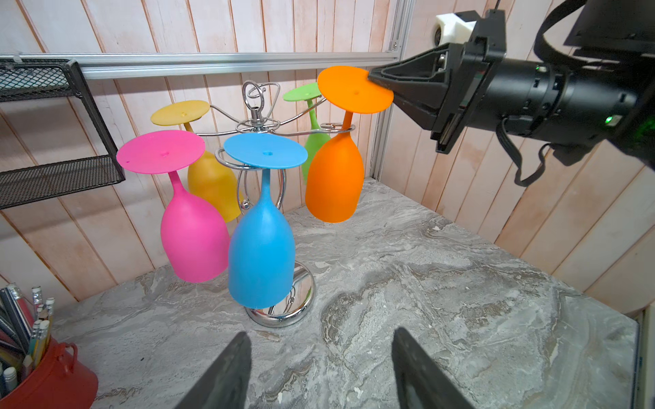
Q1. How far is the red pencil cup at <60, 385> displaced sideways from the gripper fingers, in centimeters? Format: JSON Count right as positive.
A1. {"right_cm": -32.5}

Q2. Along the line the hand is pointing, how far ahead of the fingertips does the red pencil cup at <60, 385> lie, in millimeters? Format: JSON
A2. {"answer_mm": 107}

